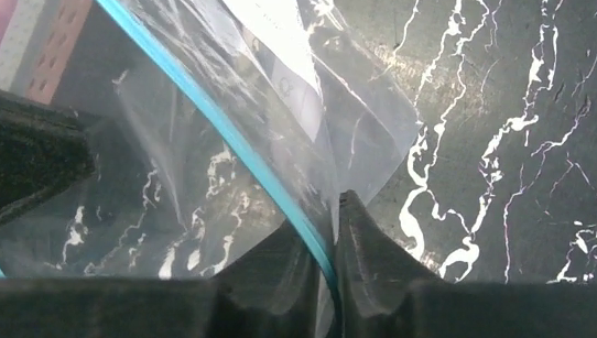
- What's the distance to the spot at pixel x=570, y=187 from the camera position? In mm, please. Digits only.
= 329
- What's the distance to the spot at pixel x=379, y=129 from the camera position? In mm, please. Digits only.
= 322
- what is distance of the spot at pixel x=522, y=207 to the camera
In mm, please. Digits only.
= 330
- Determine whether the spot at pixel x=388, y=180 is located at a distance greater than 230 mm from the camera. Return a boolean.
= True
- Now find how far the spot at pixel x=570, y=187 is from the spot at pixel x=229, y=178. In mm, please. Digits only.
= 241
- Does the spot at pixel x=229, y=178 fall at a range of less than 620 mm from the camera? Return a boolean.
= True
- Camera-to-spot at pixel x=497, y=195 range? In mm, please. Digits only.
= 329
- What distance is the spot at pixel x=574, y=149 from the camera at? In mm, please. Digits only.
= 325
